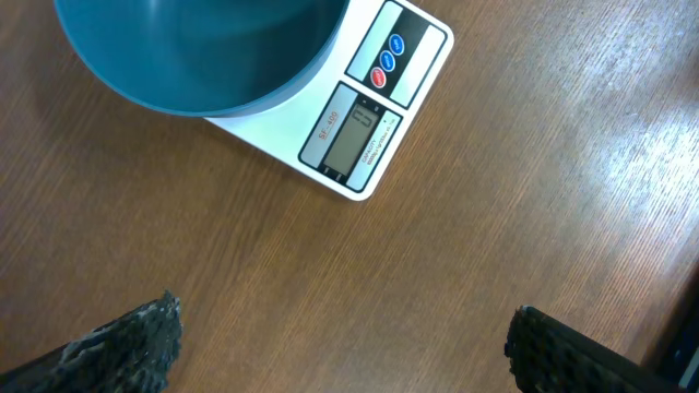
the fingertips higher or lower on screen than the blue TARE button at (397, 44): Lower.
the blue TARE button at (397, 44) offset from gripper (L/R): Right by 3.6cm.
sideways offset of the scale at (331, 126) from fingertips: Left by 1.4cm.
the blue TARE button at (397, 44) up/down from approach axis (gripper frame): Up by 5.8cm.
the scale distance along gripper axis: 19.3cm.
